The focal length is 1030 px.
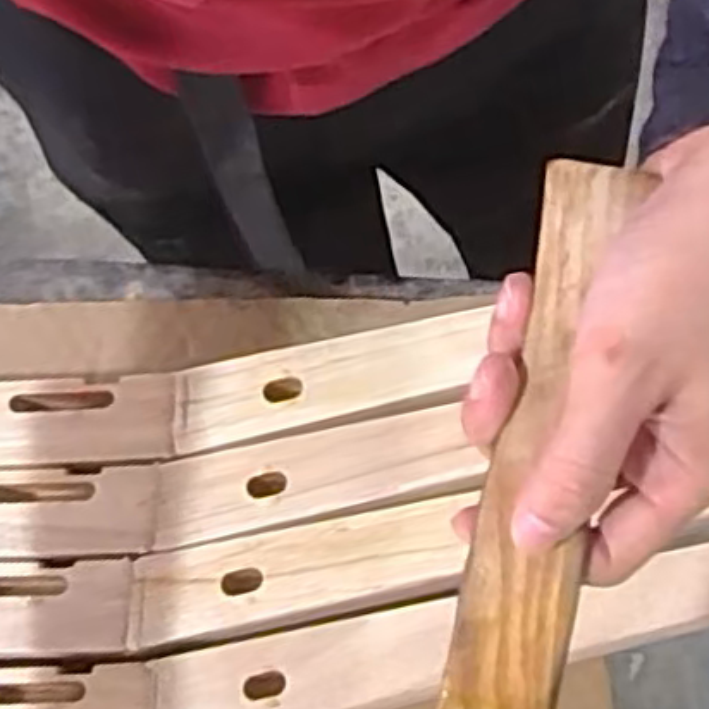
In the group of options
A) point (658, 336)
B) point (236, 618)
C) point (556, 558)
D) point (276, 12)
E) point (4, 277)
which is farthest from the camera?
point (4, 277)

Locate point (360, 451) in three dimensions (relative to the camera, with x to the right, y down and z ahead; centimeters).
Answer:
(0.4, 4.9, 51.2)

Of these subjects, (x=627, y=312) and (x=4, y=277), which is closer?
(x=627, y=312)

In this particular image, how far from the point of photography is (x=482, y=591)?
295mm

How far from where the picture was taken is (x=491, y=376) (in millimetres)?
288

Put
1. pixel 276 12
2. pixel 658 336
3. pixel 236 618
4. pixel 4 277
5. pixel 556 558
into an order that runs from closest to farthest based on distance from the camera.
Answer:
1. pixel 658 336
2. pixel 556 558
3. pixel 276 12
4. pixel 236 618
5. pixel 4 277

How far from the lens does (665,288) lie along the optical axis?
25.7cm

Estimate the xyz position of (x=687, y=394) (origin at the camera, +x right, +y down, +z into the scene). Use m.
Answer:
(0.088, 0.010, 0.264)

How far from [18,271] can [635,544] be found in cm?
46.1

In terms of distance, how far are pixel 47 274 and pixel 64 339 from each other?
0.169ft

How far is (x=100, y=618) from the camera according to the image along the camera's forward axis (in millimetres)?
505

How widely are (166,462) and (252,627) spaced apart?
93mm

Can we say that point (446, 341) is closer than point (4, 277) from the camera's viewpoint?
Yes

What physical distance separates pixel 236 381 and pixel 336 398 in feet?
0.164

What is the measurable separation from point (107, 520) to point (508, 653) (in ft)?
0.923

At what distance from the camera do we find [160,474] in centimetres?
52.2

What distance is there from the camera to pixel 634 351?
25.7 cm

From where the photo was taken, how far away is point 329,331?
58.9 centimetres

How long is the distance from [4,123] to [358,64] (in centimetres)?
123.3

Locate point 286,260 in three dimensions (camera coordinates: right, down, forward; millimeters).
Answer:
(-31, -44, 514)

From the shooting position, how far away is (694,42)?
0.291 meters

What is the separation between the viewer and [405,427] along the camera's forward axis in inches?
20.17

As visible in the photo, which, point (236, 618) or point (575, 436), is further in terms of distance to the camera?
point (236, 618)
